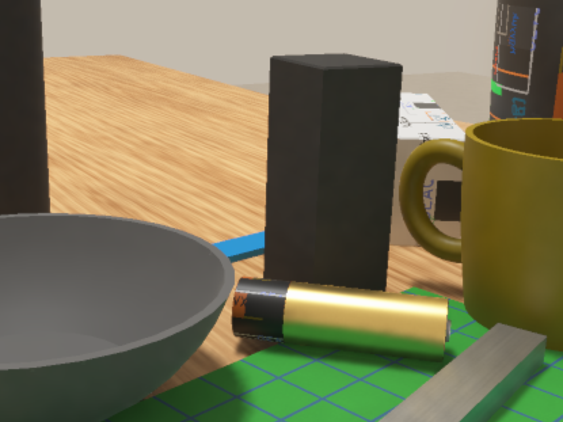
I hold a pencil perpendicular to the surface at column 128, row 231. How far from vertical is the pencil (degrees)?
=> 67
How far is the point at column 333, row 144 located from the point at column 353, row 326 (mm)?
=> 62
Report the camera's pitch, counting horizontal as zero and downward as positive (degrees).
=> 16
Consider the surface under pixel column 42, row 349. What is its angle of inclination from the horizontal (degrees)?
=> 0
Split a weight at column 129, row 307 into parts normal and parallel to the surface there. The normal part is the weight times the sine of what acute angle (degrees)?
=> 45
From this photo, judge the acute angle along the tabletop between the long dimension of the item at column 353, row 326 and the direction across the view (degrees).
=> 12
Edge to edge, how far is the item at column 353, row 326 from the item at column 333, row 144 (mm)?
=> 4
